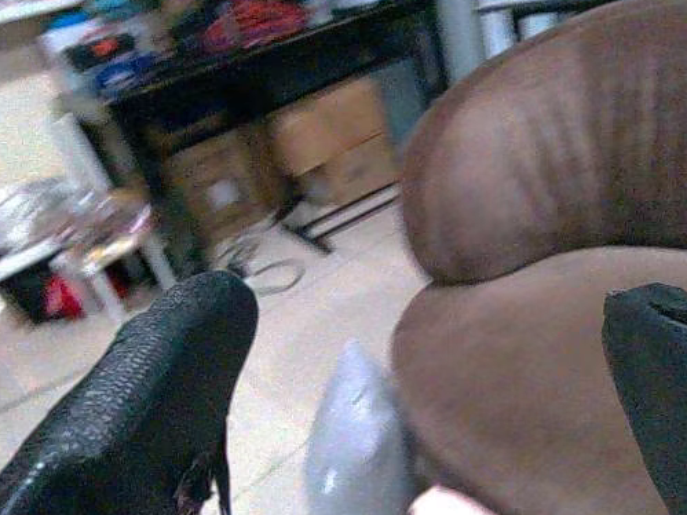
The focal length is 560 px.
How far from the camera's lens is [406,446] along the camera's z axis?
0.729 meters

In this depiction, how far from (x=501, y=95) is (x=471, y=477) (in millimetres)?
577

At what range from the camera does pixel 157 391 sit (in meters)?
0.068

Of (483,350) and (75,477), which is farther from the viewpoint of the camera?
(483,350)

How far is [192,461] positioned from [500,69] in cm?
93.0

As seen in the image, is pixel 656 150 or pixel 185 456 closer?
pixel 185 456

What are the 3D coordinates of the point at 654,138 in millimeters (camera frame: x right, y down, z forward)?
(466, -179, 807)

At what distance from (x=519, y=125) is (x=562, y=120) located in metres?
0.069

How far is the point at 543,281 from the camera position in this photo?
844 mm

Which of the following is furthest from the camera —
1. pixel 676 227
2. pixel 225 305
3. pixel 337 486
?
pixel 676 227

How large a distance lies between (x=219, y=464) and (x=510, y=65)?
92.8 cm

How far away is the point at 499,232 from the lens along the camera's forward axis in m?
0.889

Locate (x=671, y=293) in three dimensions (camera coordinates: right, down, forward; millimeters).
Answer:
(52, 6, 85)

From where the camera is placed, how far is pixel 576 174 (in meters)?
0.875

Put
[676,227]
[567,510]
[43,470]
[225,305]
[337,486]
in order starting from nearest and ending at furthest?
[43,470], [225,305], [567,510], [337,486], [676,227]

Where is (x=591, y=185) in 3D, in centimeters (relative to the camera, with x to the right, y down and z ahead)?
(39.7, -11.6, 87.3)

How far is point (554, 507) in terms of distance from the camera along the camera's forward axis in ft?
1.799

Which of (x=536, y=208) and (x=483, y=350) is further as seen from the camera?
(x=536, y=208)

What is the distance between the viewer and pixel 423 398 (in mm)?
721

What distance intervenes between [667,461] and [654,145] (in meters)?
0.864

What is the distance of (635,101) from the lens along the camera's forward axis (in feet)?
2.685

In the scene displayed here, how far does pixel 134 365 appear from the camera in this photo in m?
0.069

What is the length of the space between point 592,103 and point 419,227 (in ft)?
1.093
